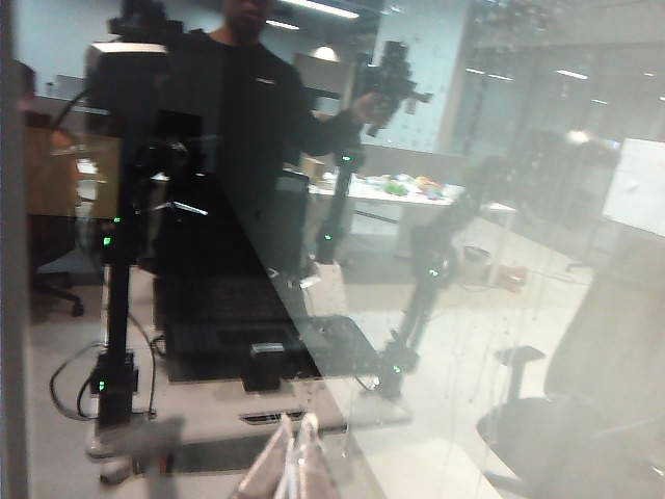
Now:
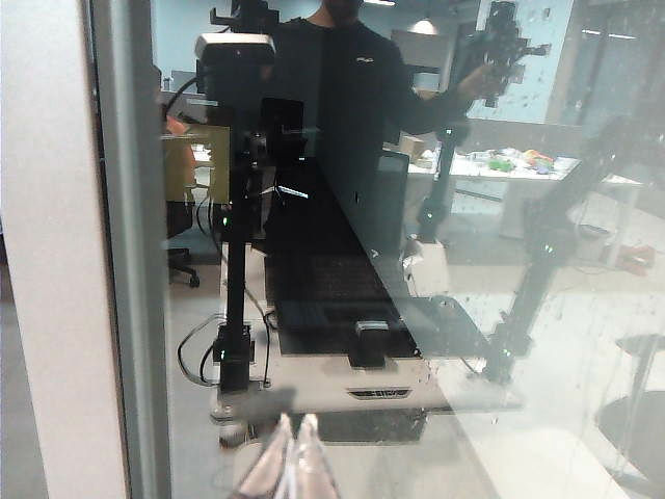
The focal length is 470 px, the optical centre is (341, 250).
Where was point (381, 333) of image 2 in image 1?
[277, 355]
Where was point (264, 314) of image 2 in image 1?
[150, 340]
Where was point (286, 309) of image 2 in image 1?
[176, 333]
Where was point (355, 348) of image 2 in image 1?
[250, 372]
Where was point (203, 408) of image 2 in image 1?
[78, 445]
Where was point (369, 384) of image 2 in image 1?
[263, 408]
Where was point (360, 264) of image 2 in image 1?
[258, 284]
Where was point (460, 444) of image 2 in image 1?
[356, 462]
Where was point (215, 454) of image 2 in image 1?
[94, 494]
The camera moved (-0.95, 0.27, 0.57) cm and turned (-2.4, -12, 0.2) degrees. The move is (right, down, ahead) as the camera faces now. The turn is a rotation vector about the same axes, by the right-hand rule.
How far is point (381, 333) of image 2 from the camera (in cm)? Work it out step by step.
Same point in image 1: (277, 355)
Lens distortion: small
Without the rotation = (277, 355) rotated by (2.4, 12, -0.2) degrees = (376, 334)
Parallax in x = 376 − 381 = -5 px, too small to triangulate
Depth ≈ 108.8 cm
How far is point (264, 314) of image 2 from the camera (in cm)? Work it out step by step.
Same point in image 1: (150, 340)
Lens distortion: small
Without the rotation = (150, 340) rotated by (2.4, 12, -0.2) degrees = (258, 315)
Parallax in x = 258 − 264 = -6 px, too small to triangulate
Depth ≈ 128.0 cm
